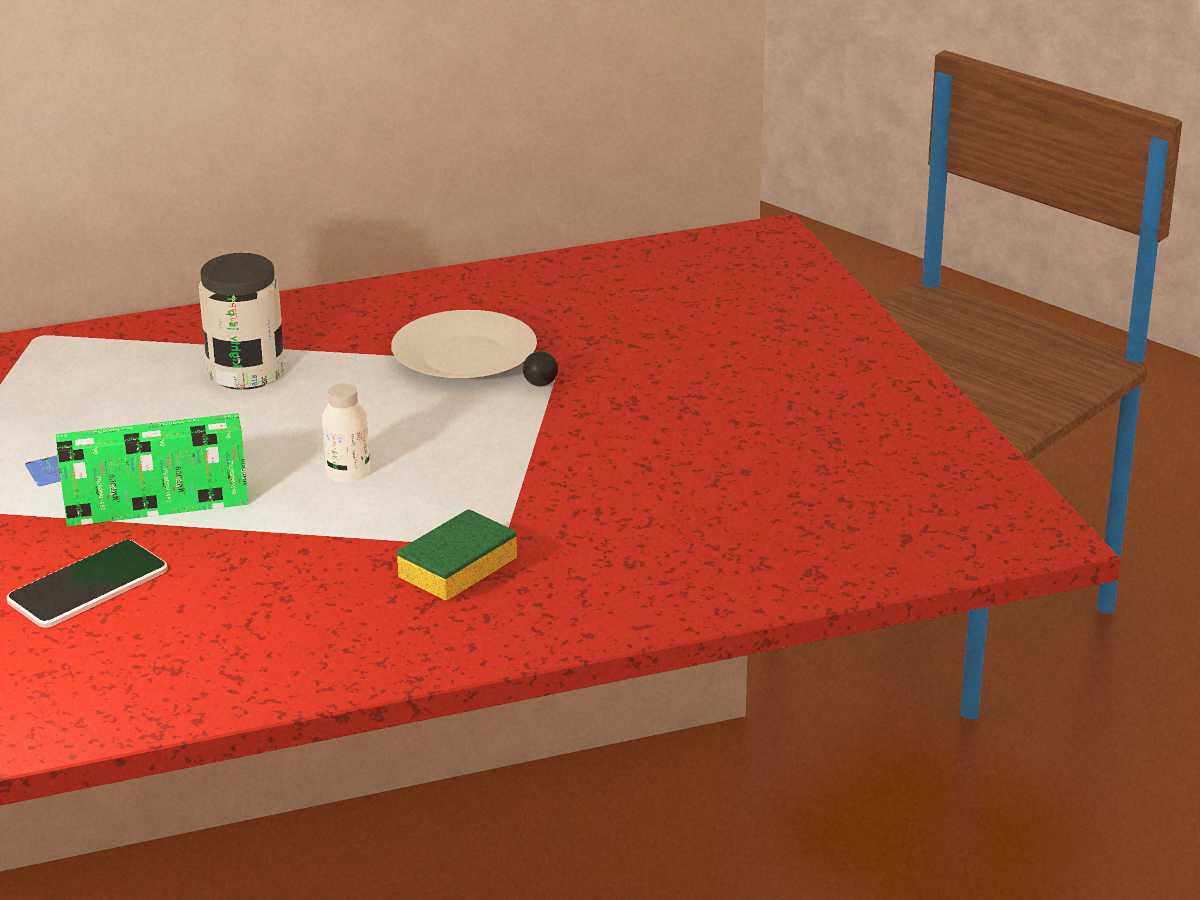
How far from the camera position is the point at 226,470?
2522 mm

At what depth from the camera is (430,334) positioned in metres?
2.852

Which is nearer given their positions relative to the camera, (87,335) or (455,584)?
(455,584)

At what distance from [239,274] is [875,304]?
75.9 cm

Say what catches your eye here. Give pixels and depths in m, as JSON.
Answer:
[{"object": "ball", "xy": [540, 368], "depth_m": 2.736}, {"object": "bottle", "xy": [345, 435], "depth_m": 2.556}]

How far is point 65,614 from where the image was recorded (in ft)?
7.757

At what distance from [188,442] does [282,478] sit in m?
0.133

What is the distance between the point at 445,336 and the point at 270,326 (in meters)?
0.224

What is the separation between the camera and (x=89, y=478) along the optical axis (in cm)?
249.1

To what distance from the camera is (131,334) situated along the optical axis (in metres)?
2.878

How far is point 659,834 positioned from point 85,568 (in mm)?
1287

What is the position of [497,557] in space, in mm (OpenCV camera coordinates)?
(-101, 106, 2429)

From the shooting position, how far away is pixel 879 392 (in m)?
2.745

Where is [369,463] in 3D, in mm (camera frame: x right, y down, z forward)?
(-244, 14, 2599)

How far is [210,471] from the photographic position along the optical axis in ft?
8.263

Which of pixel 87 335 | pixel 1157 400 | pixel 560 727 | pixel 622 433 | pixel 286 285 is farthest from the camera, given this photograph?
pixel 1157 400

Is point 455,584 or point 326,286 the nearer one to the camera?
point 455,584

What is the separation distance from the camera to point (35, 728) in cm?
222.0
